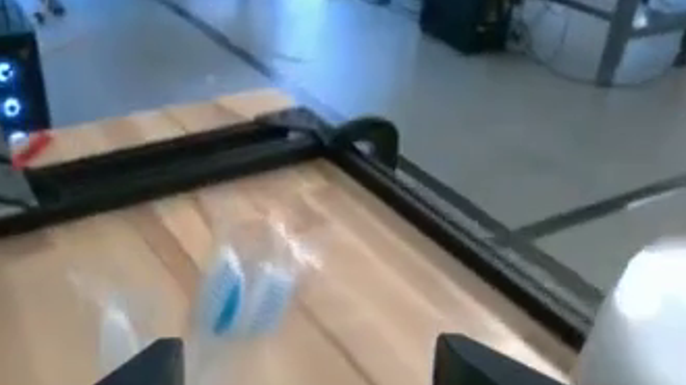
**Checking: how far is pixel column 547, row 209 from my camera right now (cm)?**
223.0 cm

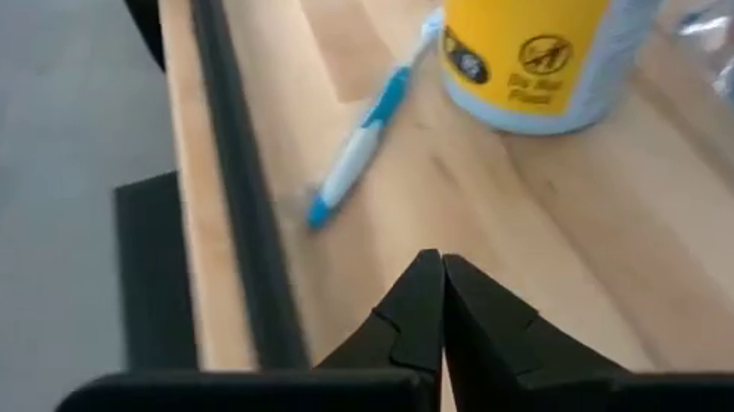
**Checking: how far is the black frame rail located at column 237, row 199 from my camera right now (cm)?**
22.9 cm

